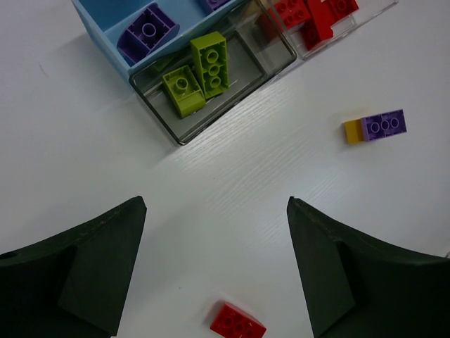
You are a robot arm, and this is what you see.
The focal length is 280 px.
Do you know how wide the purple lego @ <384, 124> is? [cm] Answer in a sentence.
A gripper closing on the purple lego @ <384, 124> needs an opening of about 3.0 centimetres.
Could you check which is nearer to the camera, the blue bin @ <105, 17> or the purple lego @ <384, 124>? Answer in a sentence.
Looking at the blue bin @ <105, 17> and the purple lego @ <384, 124>, the camera sits closer to the blue bin.
